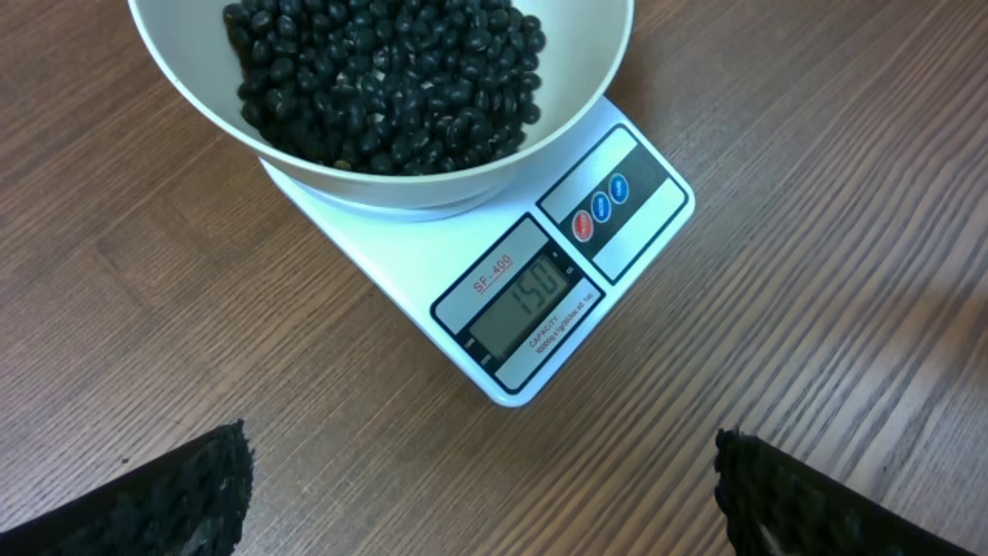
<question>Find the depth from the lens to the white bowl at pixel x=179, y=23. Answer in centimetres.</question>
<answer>16.8 centimetres</answer>
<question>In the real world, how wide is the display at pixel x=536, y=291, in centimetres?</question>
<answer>2.1 centimetres</answer>
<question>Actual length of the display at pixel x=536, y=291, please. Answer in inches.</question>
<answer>2.0 inches</answer>
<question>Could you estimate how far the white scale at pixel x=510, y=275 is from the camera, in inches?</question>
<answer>9.3 inches</answer>
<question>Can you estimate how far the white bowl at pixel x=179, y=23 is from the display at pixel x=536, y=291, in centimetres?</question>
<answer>17.1 centimetres</answer>
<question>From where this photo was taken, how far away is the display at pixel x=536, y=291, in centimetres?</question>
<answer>23.7 centimetres</answer>
